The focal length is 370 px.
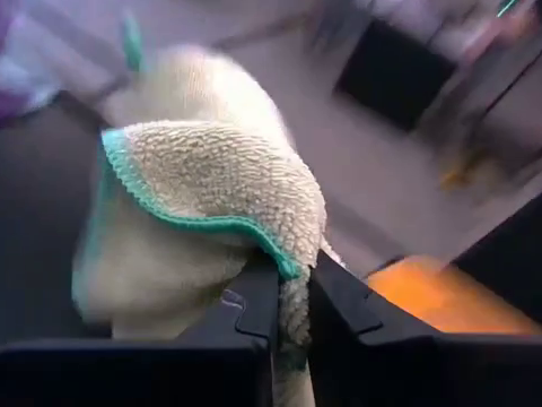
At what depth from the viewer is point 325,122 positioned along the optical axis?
242.4cm

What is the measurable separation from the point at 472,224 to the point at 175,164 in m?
2.502

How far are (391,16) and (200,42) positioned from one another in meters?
1.277

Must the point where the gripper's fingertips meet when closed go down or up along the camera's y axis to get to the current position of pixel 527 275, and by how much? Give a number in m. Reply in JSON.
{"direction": "down", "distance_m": 0.241}

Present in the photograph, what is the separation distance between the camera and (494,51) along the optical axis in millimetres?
2353

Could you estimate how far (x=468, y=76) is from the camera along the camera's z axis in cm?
245.1

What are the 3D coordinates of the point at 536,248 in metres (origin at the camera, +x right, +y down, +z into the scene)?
(0.927, 0.156, 1.301)

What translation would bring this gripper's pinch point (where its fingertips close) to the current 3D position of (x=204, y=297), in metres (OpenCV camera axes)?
(-0.027, 0.010, 0.004)

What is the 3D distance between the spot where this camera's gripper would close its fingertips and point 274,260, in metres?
0.019

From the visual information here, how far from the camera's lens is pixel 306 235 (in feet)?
0.308

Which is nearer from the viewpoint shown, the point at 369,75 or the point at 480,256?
the point at 480,256

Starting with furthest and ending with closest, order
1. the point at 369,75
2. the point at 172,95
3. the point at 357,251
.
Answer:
the point at 369,75 → the point at 357,251 → the point at 172,95

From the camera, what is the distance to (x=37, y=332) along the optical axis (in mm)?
306

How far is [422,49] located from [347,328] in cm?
253.3

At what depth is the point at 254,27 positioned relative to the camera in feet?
9.896

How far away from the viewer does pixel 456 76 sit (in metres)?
2.272

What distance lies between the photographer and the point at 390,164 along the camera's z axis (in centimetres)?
236.7

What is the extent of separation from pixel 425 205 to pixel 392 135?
2.036ft

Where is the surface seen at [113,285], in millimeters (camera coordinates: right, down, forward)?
(-51, 27, 118)

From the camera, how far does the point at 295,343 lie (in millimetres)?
87

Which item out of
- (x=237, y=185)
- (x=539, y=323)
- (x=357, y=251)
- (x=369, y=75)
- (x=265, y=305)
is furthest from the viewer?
(x=369, y=75)

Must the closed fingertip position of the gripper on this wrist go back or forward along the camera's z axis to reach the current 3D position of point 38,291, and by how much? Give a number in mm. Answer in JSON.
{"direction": "forward", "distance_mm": 220}

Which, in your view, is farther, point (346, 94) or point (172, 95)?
point (346, 94)

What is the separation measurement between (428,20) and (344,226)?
157.6 cm

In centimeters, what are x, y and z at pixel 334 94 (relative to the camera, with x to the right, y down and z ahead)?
(46.1, -79.0, 268.2)

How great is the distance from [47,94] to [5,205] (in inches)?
7.80
